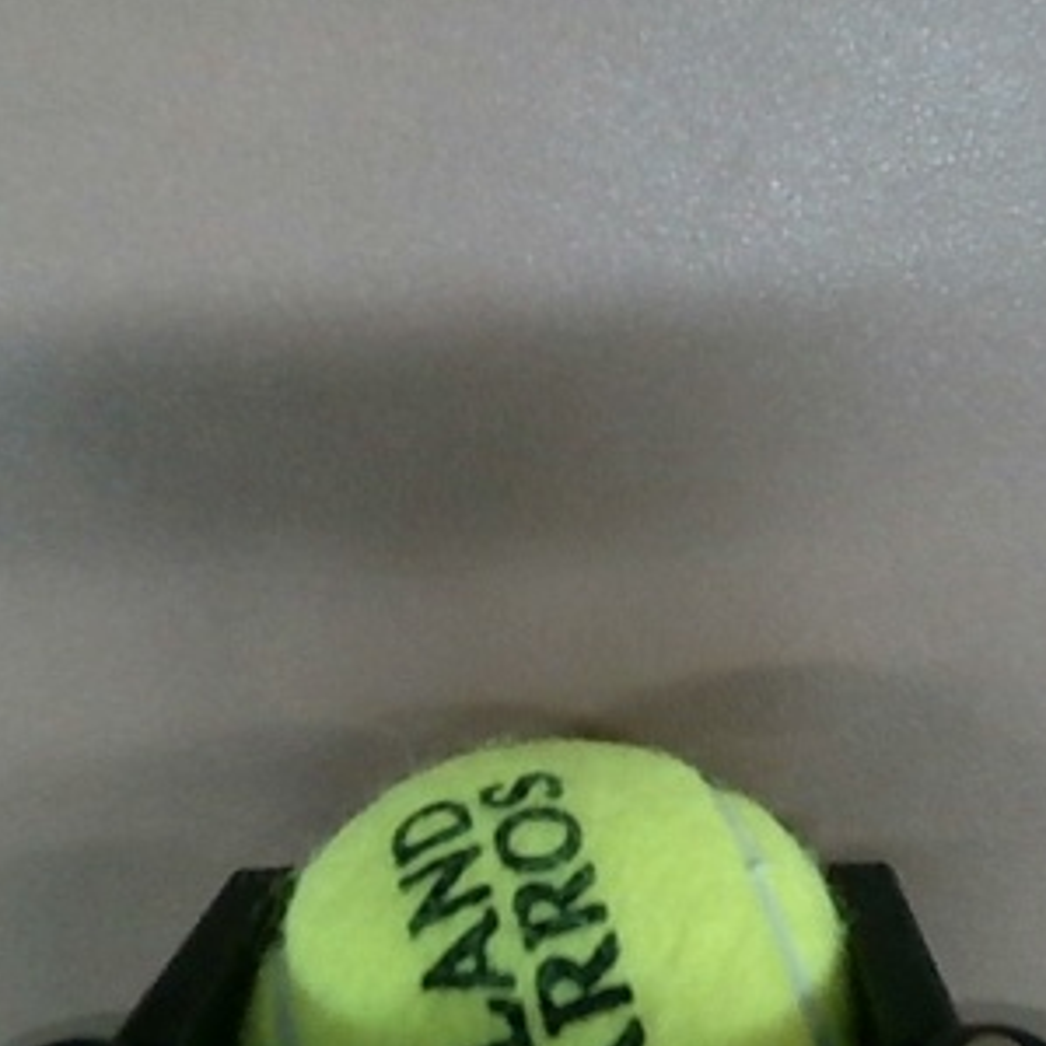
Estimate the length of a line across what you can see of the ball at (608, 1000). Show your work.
Real size ≈ 5.5 cm
Endpoints: (253, 1000), (848, 1000)
Size in pixels = 848 − 253 = 595 px
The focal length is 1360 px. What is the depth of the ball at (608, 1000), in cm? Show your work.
Depth = focal length × real size / size in pixels = 1360 × 5.5 / 595 = 12.6 cm
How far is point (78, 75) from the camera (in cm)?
15.9
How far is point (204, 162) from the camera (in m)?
0.160
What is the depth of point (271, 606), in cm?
16.6
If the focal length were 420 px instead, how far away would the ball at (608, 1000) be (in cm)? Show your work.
Depth = focal length × real size / size in pixels = 420 × 5.5 / 595 = 3.9 cm
